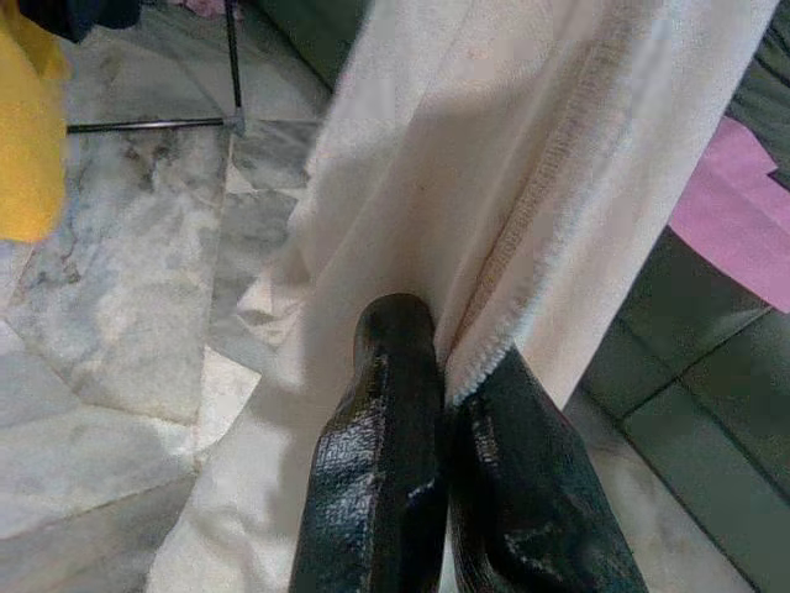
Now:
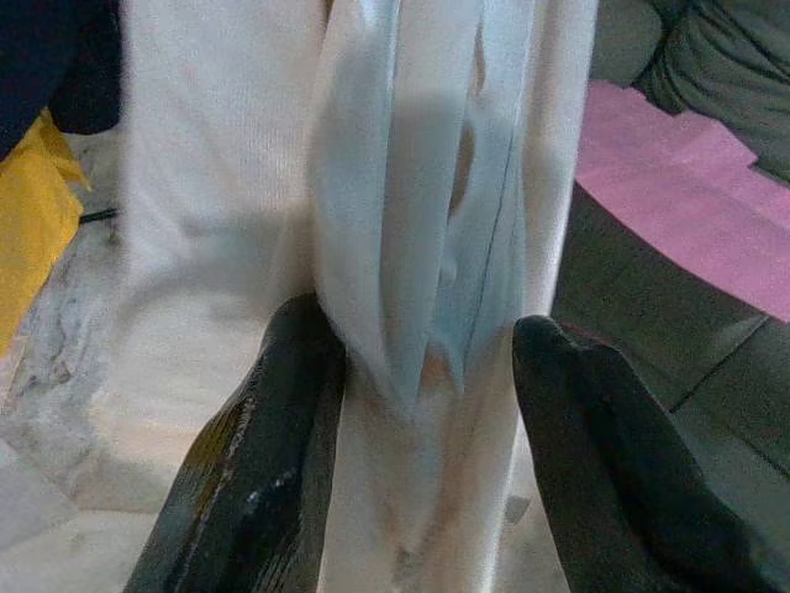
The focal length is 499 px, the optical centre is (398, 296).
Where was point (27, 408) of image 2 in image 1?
[35, 301]
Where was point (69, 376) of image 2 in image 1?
[79, 277]
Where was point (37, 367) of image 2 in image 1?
[47, 264]
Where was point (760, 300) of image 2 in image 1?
[765, 292]
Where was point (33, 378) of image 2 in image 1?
[43, 274]
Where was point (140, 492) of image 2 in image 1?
[143, 396]
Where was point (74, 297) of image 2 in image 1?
[88, 202]
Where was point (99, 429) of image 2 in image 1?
[105, 332]
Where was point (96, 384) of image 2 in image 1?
[105, 289]
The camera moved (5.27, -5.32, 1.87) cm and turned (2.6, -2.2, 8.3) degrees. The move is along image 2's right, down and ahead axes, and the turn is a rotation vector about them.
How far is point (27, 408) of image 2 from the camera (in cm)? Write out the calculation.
Match in image 1: (35, 301)
Lens distortion: small
Corrected for the turn = (35, 301) rotated by (-2.6, 2.2, -8.3) degrees = (68, 373)
Parallax in x = 68 - 27 = 41 px
Pixels from centre = 68 - 398 = -330 px
Depth = (focal length * move right - pixels from centre * move ahead) / parallax = (499 * 5.27 - (-330) * 1.87) / 41 = (2629.73 - (-617.1)) / 41 = 3246.83 / 41 = 79.2 cm
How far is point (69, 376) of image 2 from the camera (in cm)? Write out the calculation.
Match in image 1: (79, 277)
Lens distortion: small
Corrected for the turn = (79, 277) rotated by (-2.6, 2.2, -8.3) degrees = (107, 344)
Parallax in x = 107 - 69 = 38 px
Pixels from centre = 107 - 398 = -291 px
Depth = (focal length * move right - pixels from centre * move ahead) / parallax = (499 * 5.27 - (-291) * 1.87) / 38 = (2629.73 - (-544.17)) / 38 = 3173.9 / 38 = 83.5 cm
